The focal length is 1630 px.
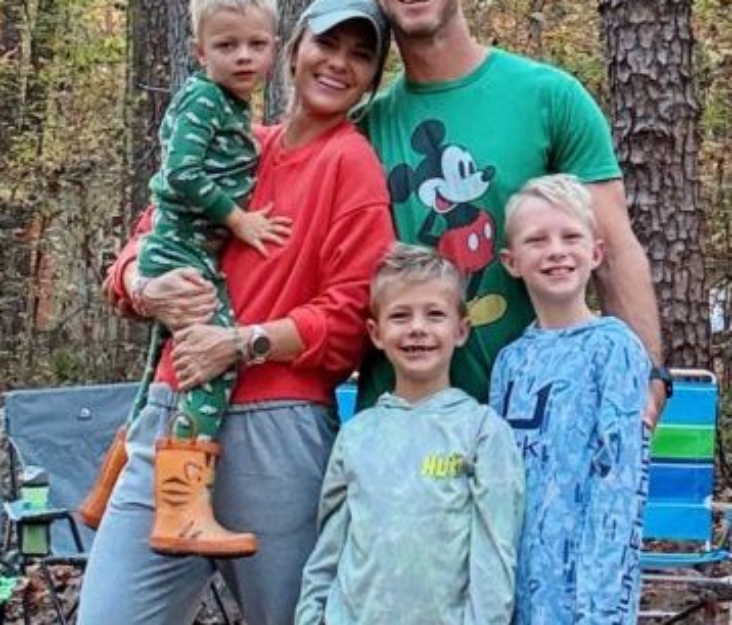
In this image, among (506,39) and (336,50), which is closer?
(336,50)

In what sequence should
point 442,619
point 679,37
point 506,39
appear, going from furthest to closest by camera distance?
point 506,39 > point 679,37 > point 442,619

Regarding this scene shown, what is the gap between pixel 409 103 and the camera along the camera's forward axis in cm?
301

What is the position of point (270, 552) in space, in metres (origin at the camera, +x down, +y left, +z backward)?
(0.42, 0.17, -2.90)

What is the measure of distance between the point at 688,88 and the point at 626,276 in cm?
372

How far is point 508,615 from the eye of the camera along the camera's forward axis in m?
2.71

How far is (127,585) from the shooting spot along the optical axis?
2893 mm

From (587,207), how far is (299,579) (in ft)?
2.71

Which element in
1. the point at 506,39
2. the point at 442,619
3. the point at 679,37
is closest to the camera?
the point at 442,619

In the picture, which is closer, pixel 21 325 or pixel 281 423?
pixel 281 423

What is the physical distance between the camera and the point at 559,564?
2.73 m

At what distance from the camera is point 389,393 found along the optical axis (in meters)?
2.91

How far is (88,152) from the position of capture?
15.1 metres

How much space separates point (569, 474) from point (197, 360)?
0.66 m

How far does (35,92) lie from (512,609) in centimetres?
1271

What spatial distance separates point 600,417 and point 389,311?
1.31 feet

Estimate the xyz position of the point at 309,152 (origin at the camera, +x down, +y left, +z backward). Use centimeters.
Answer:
(-29, 10, -295)

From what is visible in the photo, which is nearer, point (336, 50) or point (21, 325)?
point (336, 50)

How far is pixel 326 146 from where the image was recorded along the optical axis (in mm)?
2929

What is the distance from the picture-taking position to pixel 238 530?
2.91 m

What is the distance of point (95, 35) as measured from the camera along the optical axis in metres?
16.1

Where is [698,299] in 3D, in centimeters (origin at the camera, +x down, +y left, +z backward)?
(-6, -138, -677)

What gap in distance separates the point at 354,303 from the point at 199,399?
0.32 meters
